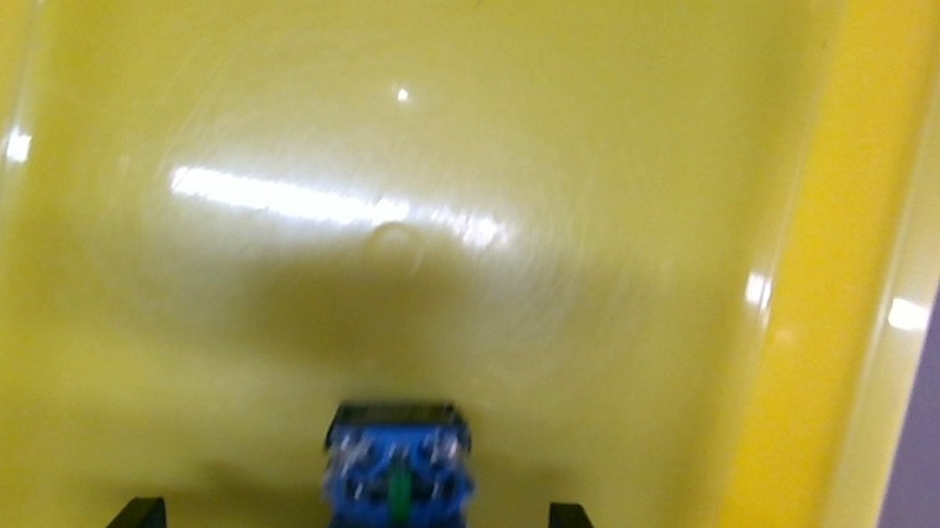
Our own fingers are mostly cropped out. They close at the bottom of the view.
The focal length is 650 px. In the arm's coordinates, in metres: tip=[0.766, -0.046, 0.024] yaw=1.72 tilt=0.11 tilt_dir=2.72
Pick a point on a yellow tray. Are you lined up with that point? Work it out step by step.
Yellow tray: at (560, 153)
Going straight down, the gripper lands at: (363, 518)
Gap right in the picture ≈ 0.057 m
Gap up in the picture ≈ 0.094 m
Picture right, in the arm's axes = (cos(yaw), sin(yaw)) = (cos(1.72), sin(1.72)) = (-0.149, 0.989)
Picture up, in the arm's axes = (-sin(yaw), cos(yaw)) = (-0.989, -0.149)
Move = gap right × picture right + gap up × picture up = 0.057 × (-0.149, 0.989) + 0.094 × (-0.989, -0.149) = (-0.101, 0.042) m
New position = tip + move = (0.766, -0.046) + (-0.101, 0.042) = (0.665, -0.004) m
Length of the move = √((-0.101)² + 0.042²) = 0.109 m
Lined up (within 0.02 m)? 0.109 ≥ 0.02, so no
